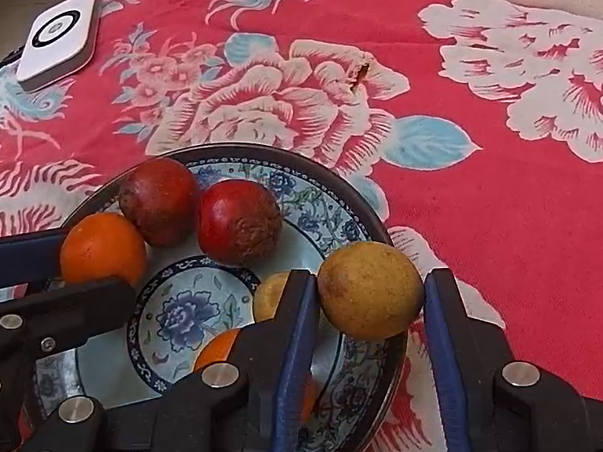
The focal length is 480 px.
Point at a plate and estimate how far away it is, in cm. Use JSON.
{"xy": [365, 214], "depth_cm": 16.6}
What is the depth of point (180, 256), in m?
0.172
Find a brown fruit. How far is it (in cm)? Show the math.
Pixel: (371, 290)
Endpoints: (370, 242), (370, 341)
Size in pixels = 341 - 242 = 99 px
True size ~ 2.5 cm
Depth = focal length * true size / size in pixels = 480 * 2.5 / 99 = 12.1 cm
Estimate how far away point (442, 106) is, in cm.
21.7
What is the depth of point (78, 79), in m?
0.261
